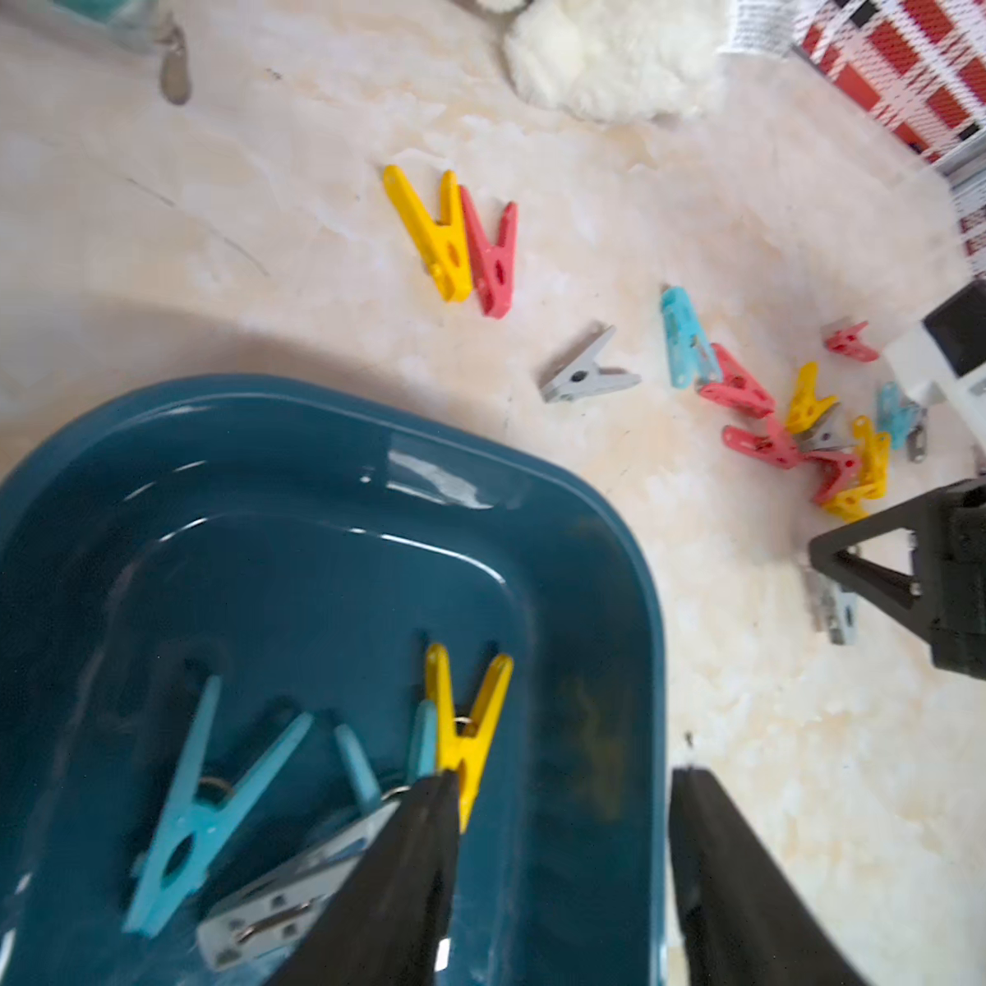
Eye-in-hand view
Q1. To stop the light blue clothespin seen at 184,842 from being pushed sideways into the yellow clothespin seen at 467,732, which side of the light blue clothespin seen at 184,842 should a stopper go on, left or right, as the camera sees it?
A1. Right.

Q2. With the camera looking straight north, which compass direction, west or east, leads from the light blue clothespin seen at 184,842 toward the yellow clothespin seen at 467,732?
A2. East.

